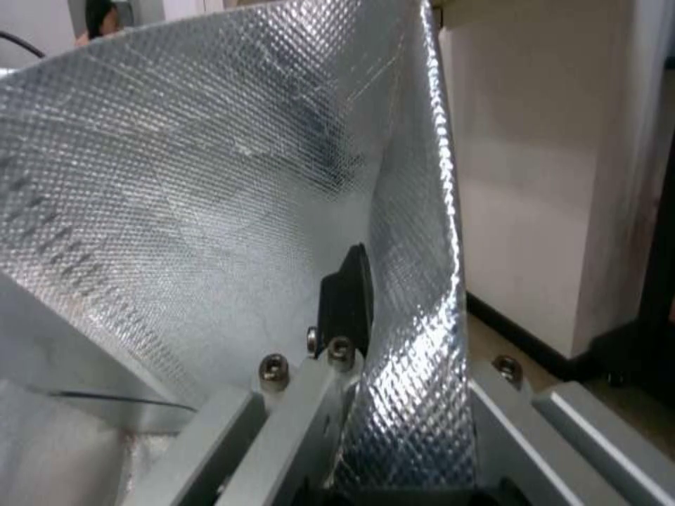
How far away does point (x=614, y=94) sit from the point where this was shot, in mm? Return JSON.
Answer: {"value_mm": 675}
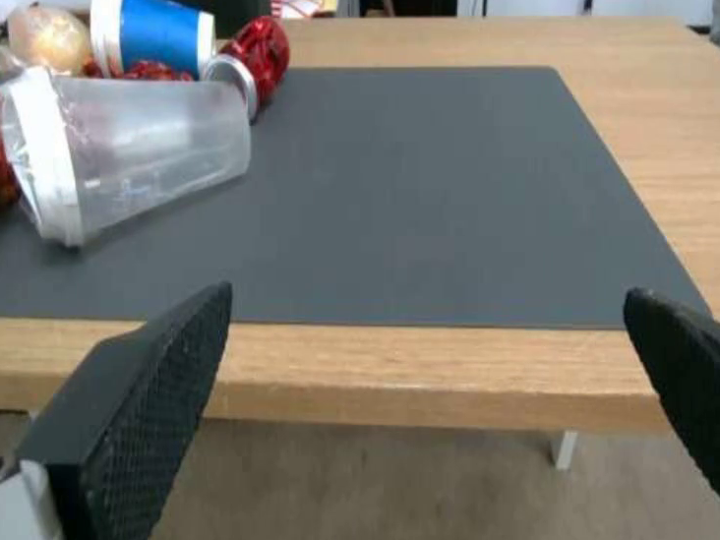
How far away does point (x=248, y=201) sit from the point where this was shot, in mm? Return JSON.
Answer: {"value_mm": 366}
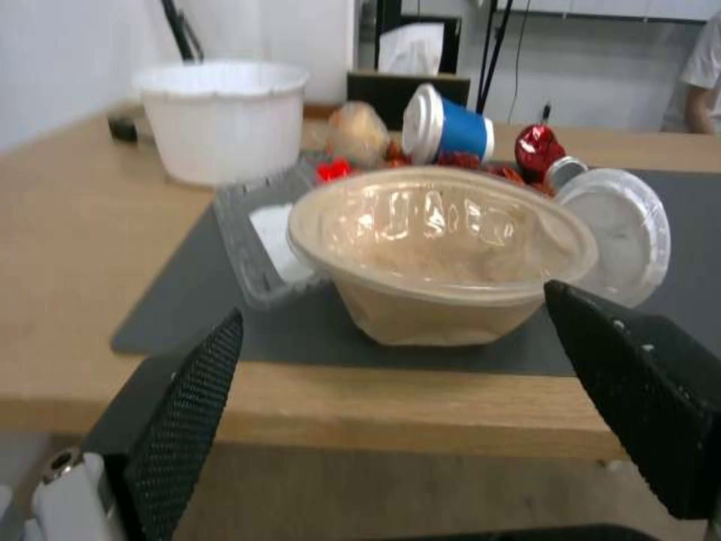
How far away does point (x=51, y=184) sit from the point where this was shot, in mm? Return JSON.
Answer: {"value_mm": 442}
